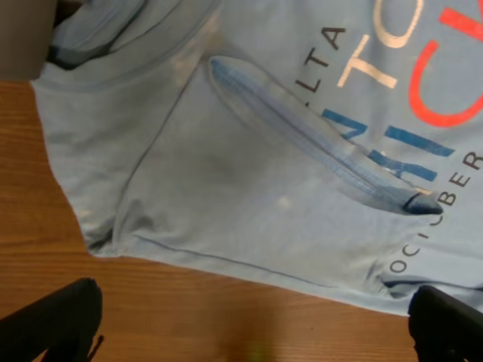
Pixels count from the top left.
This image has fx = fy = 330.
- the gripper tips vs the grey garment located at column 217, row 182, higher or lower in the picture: lower
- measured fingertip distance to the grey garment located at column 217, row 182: 6 in
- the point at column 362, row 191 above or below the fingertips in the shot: above
